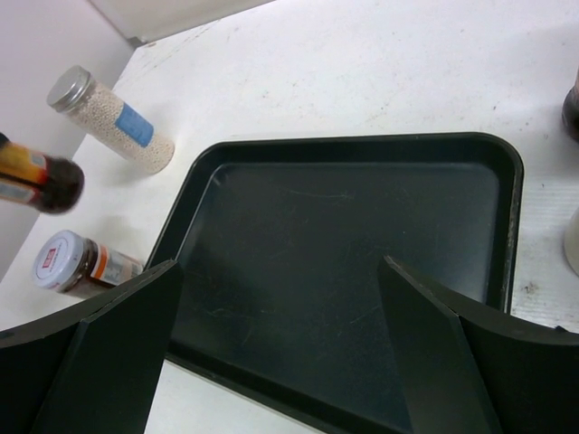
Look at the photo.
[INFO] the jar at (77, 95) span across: 5.7 centimeters
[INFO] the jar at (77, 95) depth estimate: 39.3 centimeters
